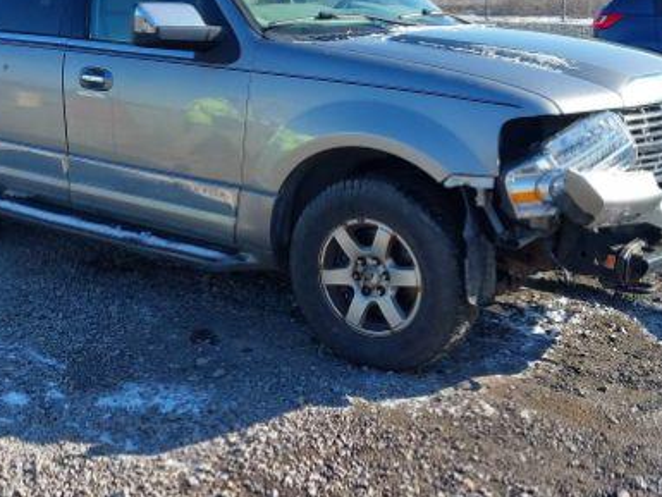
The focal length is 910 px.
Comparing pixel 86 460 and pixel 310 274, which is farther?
pixel 310 274

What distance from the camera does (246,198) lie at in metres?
4.27

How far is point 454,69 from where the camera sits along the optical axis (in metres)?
3.71

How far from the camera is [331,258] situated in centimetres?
408

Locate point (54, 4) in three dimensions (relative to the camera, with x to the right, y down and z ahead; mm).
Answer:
(-1508, -1330, 4906)

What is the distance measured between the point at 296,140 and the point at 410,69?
1.97ft

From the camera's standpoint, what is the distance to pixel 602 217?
345 cm

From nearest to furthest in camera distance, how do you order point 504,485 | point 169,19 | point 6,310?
1. point 504,485
2. point 169,19
3. point 6,310

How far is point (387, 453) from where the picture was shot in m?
3.45

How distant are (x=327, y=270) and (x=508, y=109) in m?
1.11

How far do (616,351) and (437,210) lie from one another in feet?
3.98

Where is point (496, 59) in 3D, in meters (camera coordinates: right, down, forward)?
(0.71, -0.81, 3.89)

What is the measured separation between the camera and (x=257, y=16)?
425 centimetres

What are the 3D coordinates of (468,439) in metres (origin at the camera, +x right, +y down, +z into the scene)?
(0.53, 0.73, 3.55)

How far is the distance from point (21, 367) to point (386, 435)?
1741 mm

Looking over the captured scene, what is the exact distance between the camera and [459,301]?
12.4ft

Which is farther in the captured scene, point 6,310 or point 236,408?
point 6,310

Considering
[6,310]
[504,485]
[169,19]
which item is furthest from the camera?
[6,310]

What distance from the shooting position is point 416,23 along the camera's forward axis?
4.72m

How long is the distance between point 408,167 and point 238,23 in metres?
1.07

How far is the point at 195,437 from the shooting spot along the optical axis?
11.7 feet

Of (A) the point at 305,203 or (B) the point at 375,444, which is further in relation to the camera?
(A) the point at 305,203

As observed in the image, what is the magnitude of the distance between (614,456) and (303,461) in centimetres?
116
